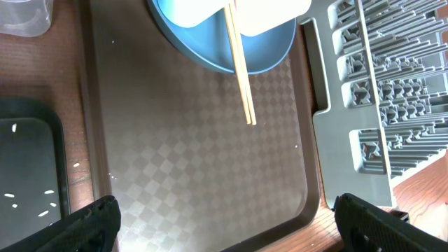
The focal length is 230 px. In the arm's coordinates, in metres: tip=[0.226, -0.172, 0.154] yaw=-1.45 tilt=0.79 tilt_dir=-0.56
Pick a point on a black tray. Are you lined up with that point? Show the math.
Black tray: pixel (33, 165)
Where the gripper would land, going straight down: (138, 176)
Gap right in the picture ~ -0.085 m
Gap up in the picture ~ 0.011 m
Picture right, in the arm's axes = (cos(yaw), sin(yaw)) = (cos(-1.45), sin(-1.45)) = (0.121, -0.993)
Picture up, in the arm's axes = (-sin(yaw), cos(yaw)) = (0.993, 0.121)
Move = gap right * picture right + gap up * picture up = -0.085 * (0.121, -0.993) + 0.011 * (0.993, 0.121) = (0.001, 0.086) m
Goal = tip + move = (0.226, -0.172) + (0.001, 0.086) = (0.227, -0.086) m
Length of the move = sqrt(0.001**2 + 0.086**2) = 0.086 m
Lined up (within 0.02 m)? 0.086 >= 0.02, so no
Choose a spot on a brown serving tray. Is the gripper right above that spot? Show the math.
Brown serving tray: pixel (208, 177)
Where the gripper would land, going straight down: (138, 176)
Gap right in the picture ~ 0.079 m
Gap up in the picture ~ -0.004 m
Picture right, in the arm's axes = (cos(yaw), sin(yaw)) = (cos(-1.45), sin(-1.45)) = (0.121, -0.993)
Picture up, in the arm's axes = (-sin(yaw), cos(yaw)) = (0.993, 0.121)
Move = gap right * picture right + gap up * picture up = 0.079 * (0.121, -0.993) + (-0.004) * (0.993, 0.121) = (0.006, -0.079) m
Goal = tip + move = (0.226, -0.172) + (0.006, -0.079) = (0.232, -0.251) m
Length of the move = sqrt(0.006**2 + (-0.079)**2) = 0.079 m
Lined up (within 0.02 m)? 0.079 >= 0.02, so no
